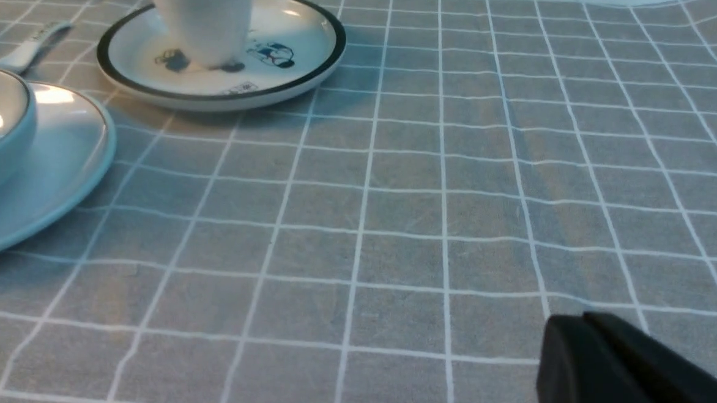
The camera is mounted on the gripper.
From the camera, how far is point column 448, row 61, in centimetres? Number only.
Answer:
44.6
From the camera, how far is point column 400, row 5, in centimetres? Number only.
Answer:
52.6
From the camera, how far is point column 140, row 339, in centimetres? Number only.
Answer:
25.1
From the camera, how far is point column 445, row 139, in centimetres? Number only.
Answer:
36.6
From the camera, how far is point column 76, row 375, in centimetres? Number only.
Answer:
23.9
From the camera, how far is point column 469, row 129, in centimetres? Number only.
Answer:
37.5
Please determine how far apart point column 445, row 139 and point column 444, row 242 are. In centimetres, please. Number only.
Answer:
9.6
